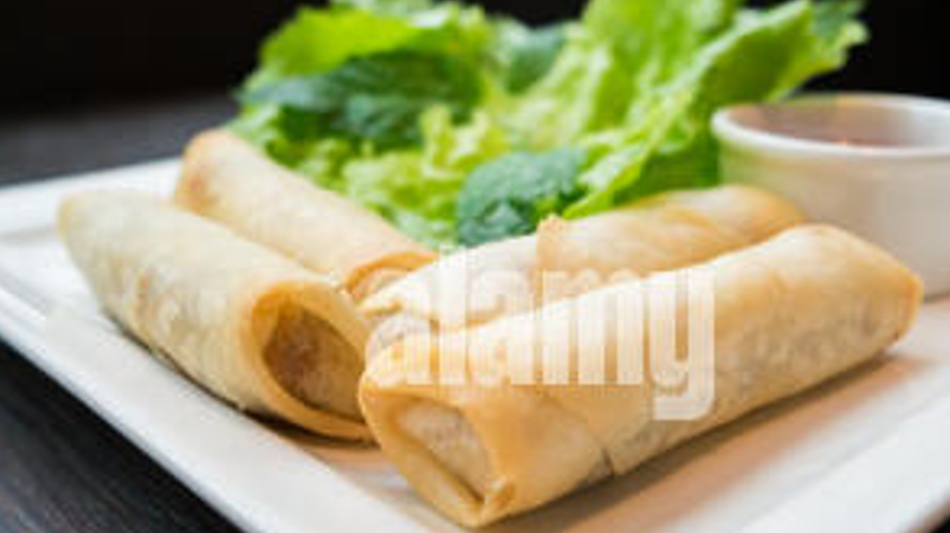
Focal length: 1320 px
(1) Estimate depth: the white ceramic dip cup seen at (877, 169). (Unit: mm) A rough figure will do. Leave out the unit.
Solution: 278
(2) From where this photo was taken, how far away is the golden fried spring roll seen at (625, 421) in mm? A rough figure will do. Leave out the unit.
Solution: 205
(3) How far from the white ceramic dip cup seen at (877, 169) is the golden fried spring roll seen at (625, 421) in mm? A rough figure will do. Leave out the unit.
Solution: 106
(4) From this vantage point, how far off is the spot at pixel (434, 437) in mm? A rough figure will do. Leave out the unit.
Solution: 203
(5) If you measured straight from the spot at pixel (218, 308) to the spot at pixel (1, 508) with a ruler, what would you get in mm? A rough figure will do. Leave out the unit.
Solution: 48
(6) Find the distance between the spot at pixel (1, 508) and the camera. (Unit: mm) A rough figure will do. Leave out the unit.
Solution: 217
